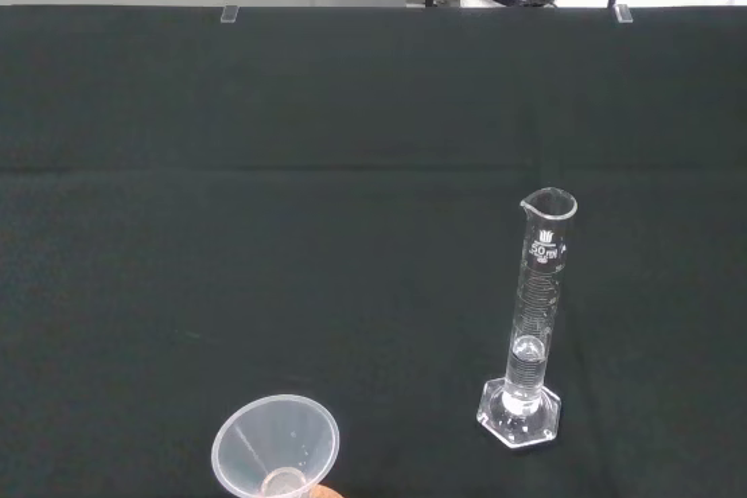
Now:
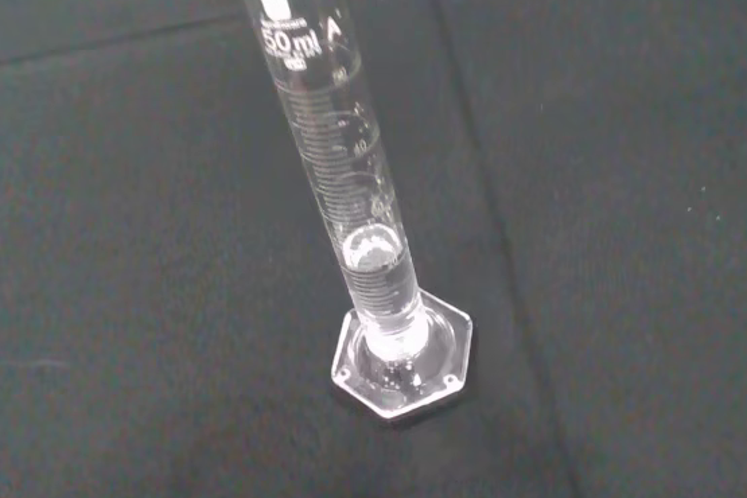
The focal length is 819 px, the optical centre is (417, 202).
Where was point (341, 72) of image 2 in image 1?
[559, 266]
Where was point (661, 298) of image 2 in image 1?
[673, 408]
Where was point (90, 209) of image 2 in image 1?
[314, 280]
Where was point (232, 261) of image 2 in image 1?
[409, 334]
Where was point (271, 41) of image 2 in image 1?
[535, 248]
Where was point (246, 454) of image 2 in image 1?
[425, 452]
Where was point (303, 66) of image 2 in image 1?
[545, 262]
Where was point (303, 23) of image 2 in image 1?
[554, 245]
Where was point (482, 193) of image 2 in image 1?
[568, 321]
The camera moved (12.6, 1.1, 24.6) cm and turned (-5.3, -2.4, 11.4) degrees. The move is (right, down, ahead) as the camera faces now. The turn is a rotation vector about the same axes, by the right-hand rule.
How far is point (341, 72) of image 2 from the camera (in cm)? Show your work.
In image 1: (559, 266)
Lens distortion: small
Without the rotation = (559, 266) rotated by (5.3, 2.4, -11.4) degrees = (597, 158)
Disparity in x = 597 - 341 = 256 px
Pixels from centre = 597 - 417 = 180 px
Depth = (focal length × move right - pixels from centre × move ahead) / disparity = (819 × 12.6 - 180 × 24.6) / 256 = (10319.4 - 4428) / 256 = 5891.4 / 256 = 23.0 cm
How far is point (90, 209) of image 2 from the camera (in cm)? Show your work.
In image 1: (314, 280)
Lens distortion: small
Without the rotation = (314, 280) rotated by (5.3, 2.4, -11.4) degrees = (359, 220)
Disparity in x = 359 - 90 = 269 px
Pixels from centre = 359 - 417 = -58 px
Depth = (focal length × move right - pixels from centre × move ahead) / disparity = (819 × 12.6 - (-58) × 24.6) / 269 = (10319.4 - (-1426.8)) / 269 = 11746.2 / 269 = 43.7 cm
